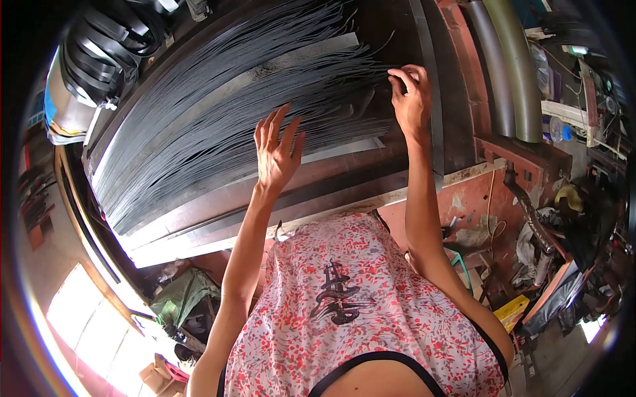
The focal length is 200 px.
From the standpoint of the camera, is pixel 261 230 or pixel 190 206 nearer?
pixel 261 230

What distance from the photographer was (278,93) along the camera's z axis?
0.359 m

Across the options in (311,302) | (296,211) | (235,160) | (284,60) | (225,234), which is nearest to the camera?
(311,302)

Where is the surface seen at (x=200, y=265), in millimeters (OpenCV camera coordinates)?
(-1371, 701, 1773)

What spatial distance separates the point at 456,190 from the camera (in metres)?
1.335

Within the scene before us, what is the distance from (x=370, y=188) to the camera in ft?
1.587

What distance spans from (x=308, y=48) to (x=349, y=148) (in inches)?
9.09

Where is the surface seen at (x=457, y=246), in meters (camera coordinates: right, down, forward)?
(1.196, 0.442, 1.591)

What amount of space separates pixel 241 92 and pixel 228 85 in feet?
0.121

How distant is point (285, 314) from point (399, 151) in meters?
0.394

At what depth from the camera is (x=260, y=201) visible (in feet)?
1.206

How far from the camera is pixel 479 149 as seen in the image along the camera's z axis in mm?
410

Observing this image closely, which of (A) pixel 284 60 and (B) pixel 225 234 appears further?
(B) pixel 225 234

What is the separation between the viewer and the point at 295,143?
1.228 ft

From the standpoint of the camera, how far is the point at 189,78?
0.327m

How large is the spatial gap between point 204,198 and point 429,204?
1.894 ft

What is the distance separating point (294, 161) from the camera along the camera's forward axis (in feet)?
1.219

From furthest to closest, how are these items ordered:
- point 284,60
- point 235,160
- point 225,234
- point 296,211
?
point 225,234, point 296,211, point 235,160, point 284,60

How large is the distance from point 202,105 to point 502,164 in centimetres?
79.8

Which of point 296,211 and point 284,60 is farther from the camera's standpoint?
point 296,211

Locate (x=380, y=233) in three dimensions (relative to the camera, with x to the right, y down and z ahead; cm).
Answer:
(9.4, 6.3, 36.1)

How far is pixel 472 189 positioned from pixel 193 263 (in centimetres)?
268.7

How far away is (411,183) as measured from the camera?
1.226 feet
